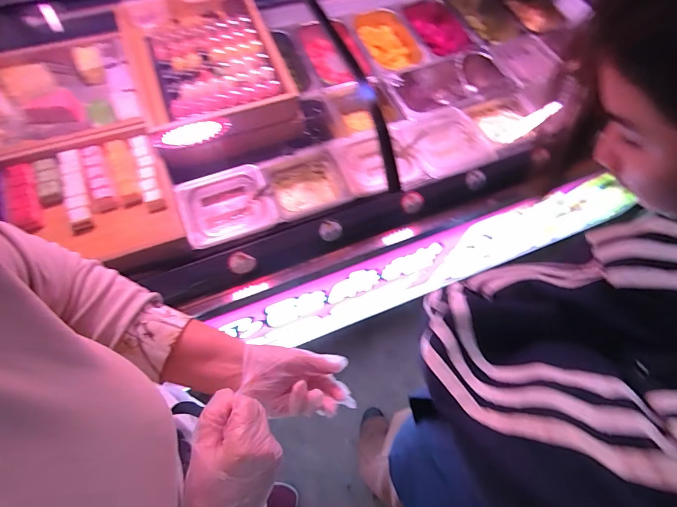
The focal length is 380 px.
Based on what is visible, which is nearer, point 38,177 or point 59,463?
point 59,463

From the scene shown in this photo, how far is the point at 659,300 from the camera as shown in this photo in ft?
0.744

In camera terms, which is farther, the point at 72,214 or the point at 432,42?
the point at 432,42

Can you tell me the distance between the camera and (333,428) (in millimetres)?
1435

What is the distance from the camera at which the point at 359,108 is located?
40.29 inches

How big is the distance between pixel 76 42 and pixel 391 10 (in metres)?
0.842

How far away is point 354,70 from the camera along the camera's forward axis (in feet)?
3.707

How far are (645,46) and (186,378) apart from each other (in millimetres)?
504

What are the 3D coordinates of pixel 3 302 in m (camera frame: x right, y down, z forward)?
(-0.204, 0.030, 0.230)

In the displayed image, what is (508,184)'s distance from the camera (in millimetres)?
883

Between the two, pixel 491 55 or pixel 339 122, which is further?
pixel 491 55

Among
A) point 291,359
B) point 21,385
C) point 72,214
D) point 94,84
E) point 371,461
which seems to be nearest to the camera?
point 21,385

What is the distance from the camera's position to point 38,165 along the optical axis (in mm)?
740

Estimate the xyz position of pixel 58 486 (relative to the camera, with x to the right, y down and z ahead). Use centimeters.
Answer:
(-16.5, 13.7, 22.2)

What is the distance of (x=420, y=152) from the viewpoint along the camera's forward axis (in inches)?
34.49

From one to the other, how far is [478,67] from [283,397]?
1080 mm

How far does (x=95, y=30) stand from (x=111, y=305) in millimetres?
786

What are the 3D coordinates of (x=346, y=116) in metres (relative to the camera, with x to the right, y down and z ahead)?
(0.023, -0.380, 1.044)

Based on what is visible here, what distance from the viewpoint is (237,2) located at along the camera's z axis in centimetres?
86.3

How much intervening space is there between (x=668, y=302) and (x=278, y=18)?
110.0cm

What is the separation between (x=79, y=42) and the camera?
0.830 metres

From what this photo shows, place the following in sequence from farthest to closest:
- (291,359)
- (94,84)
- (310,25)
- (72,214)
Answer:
(310,25), (94,84), (72,214), (291,359)

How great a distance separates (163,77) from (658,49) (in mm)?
803
